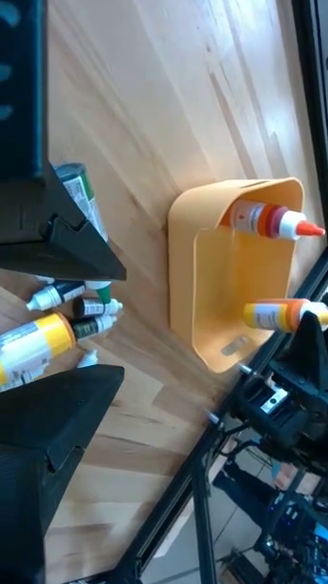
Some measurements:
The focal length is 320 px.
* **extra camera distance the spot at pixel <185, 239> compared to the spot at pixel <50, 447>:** 254 millimeters.
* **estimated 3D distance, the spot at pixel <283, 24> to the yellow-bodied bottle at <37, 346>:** 425 millimeters.
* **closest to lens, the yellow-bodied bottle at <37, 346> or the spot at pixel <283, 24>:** The yellow-bodied bottle at <37, 346>.
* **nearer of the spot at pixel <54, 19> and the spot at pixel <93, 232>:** The spot at pixel <93, 232>.
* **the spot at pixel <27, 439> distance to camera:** 62 millimeters.
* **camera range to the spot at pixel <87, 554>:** 467 millimeters.
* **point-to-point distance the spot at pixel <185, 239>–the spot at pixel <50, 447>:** 270 millimeters.
